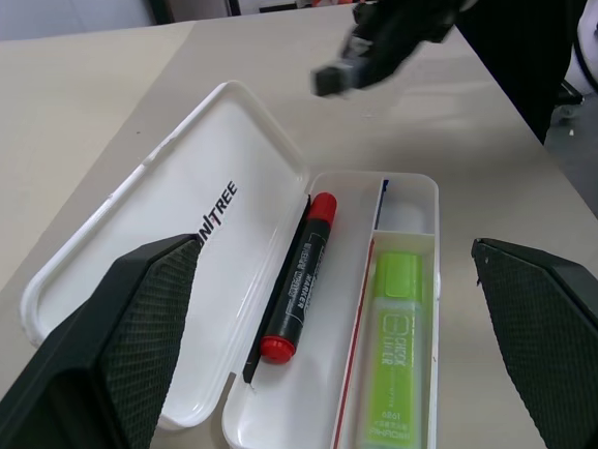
Under 40 centimeters from the camera, pixel x=329, y=311? Return a boolean.
Answer:
True
Give me the depth of pixel x=185, y=218. Report lengths in cm. A rough figure will do.
Answer:
Approximately 20 centimeters
ok so pixel x=108, y=211 and pixel x=482, y=94, which one is further away from the camera in this shot
Answer:
Pixel x=482, y=94
From the camera, how far is pixel x=361, y=57 in cm? A rough figure will do.
Answer:
Approximately 25 centimeters
Distance from pixel x=548, y=156 to pixel x=185, y=218 in cm? A rough figure will do.
Answer:
Approximately 28 centimeters
